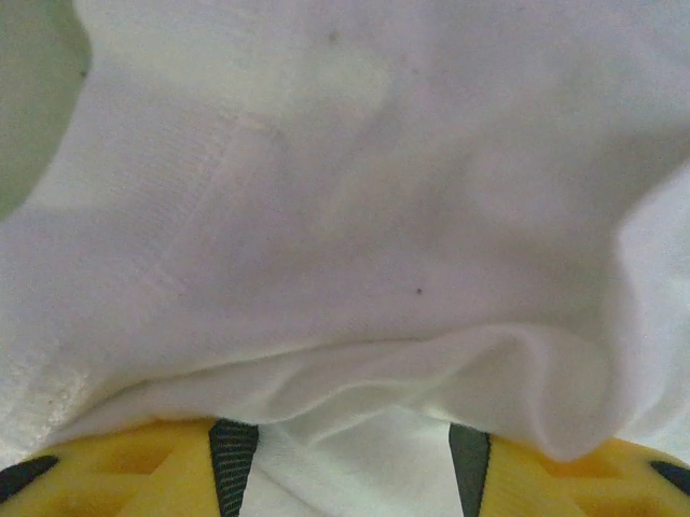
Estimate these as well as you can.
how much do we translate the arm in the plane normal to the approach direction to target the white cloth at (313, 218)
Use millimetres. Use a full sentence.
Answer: For the TCP to aim directly at the white cloth, the required in-plane correction is 7 millimeters to the left and 40 millimeters up.
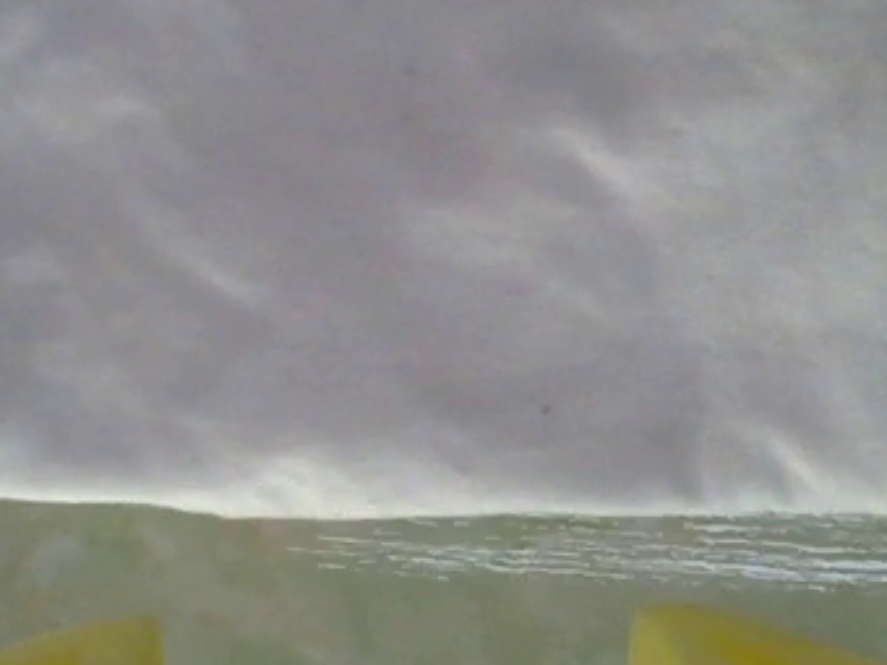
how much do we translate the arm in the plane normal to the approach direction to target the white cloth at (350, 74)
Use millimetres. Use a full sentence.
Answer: For the TCP to aim directly at the white cloth, the required in-plane correction is 6 millimeters to the left and 30 millimeters up.
